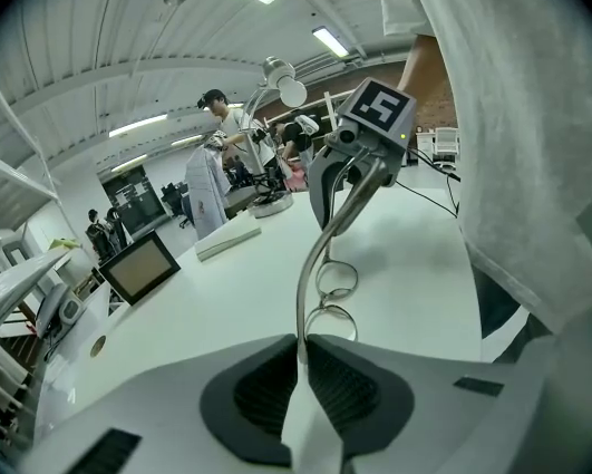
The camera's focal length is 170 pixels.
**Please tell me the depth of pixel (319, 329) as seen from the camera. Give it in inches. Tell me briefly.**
Pixel (319, 329) lies at roughly 6.1 inches from the camera.

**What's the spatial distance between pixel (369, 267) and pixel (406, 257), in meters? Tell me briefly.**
As the crow flies, pixel (369, 267) to pixel (406, 257) is 0.056 meters.

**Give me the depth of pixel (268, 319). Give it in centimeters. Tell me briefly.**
Looking through the camera, pixel (268, 319) is about 18.3 centimeters away.

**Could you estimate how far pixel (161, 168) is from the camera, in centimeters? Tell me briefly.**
The depth of pixel (161, 168) is 419.6 centimeters.

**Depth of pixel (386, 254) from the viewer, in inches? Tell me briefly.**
The depth of pixel (386, 254) is 8.8 inches.

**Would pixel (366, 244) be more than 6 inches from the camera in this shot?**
yep

